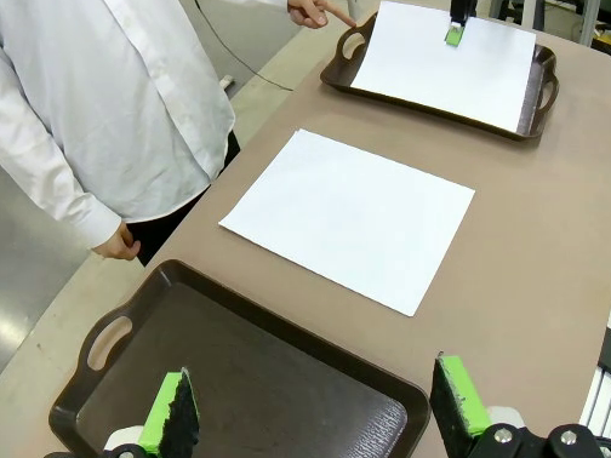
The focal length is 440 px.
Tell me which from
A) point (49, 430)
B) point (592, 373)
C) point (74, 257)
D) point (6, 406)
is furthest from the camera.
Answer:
point (74, 257)

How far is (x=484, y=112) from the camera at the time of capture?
0.67 metres

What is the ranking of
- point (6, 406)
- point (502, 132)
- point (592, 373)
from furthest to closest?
point (6, 406) > point (502, 132) > point (592, 373)

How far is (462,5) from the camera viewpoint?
2.191ft

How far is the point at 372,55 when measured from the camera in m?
0.80

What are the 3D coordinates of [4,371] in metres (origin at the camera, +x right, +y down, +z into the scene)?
(-1.281, 0.606, 1.488)

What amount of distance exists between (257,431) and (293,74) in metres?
2.17

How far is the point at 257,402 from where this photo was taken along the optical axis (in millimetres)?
466

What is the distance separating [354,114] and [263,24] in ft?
7.57

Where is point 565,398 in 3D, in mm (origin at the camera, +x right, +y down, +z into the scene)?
(299, 191, 414)

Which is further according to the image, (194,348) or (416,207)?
(416,207)

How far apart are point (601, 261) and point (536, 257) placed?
103 millimetres

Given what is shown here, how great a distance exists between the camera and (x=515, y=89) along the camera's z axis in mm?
701

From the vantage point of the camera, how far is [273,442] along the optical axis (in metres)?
0.44

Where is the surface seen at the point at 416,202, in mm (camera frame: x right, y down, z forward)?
(154, -36, 596)

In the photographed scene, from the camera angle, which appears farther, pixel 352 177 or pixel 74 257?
pixel 74 257

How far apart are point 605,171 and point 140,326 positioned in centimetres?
73.5

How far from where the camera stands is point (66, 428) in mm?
459

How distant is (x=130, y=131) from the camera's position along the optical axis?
687 mm

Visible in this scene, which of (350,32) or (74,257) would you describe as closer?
(350,32)

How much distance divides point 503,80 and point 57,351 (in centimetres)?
174.1

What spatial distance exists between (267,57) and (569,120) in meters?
2.10

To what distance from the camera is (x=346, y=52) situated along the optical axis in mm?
814
